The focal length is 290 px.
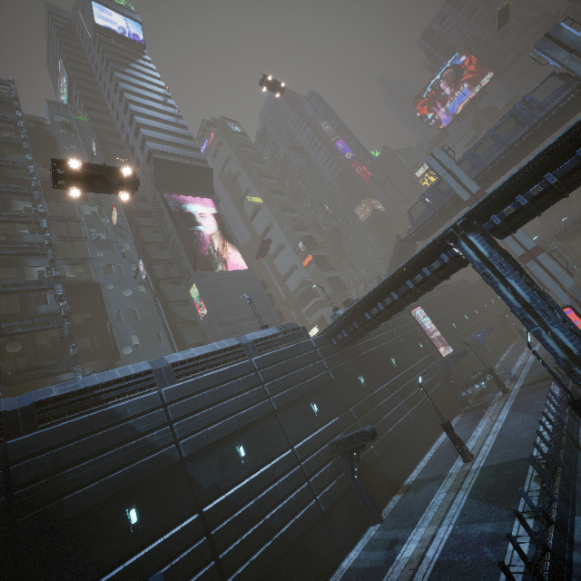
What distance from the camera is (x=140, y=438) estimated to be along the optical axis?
13.9 metres

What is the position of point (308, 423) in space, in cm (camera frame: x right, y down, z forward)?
(117, 881, 1925)

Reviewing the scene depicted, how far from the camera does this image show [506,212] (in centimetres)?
1509

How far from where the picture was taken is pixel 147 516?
12.4 m

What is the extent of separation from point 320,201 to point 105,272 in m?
60.4

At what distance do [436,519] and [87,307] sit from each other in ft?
119

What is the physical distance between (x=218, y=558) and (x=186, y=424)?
19.0 ft

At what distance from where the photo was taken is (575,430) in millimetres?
14711

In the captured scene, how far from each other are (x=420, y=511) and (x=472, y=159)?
3855 centimetres

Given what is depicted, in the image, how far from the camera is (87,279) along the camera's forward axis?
2978cm

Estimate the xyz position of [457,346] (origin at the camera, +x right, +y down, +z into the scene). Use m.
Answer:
(21.51, 7.17, 37.31)

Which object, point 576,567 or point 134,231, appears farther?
point 134,231

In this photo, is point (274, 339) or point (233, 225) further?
point (233, 225)

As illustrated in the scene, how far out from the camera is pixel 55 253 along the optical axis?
2739 cm

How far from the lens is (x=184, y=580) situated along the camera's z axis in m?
11.8

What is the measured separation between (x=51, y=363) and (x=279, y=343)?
17.7 m

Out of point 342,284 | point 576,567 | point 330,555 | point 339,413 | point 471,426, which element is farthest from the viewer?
point 342,284

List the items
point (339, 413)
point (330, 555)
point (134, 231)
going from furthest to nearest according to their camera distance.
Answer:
1. point (134, 231)
2. point (339, 413)
3. point (330, 555)

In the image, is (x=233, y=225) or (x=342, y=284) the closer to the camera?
(x=342, y=284)

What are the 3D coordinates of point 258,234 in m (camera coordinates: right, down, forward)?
(-7.74, -13.42, 69.81)

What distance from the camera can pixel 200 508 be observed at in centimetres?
1372

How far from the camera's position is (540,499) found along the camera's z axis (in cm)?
1189

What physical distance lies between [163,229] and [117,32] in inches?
1796
